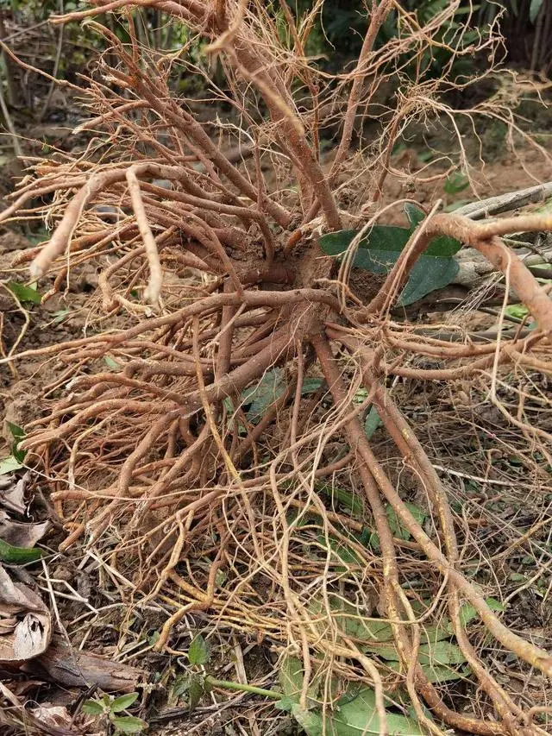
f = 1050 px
(1) Straight-line distance, the green leaf at (390, 251) to the dark bark piece at (87, 669), in millimeters? No need to be exact.
Solution: 416
(2) Need depth of pixel (240, 533) from the camera. Report lengths in millimeters. No need to be exact.
Solution: 877
(3) Distance, pixel (240, 533) to the small green plant at (114, 712), in millimeters? No need to be exact.
Solution: 191
(4) What distance is the green leaf at (390, 251) from the camera at, in millimeters? No need to be exact.
Solution: 889
(5) How much is the distance from pixel (31, 569) to pixel (541, 569), in millimeters? No need to be exact.
Solution: 416
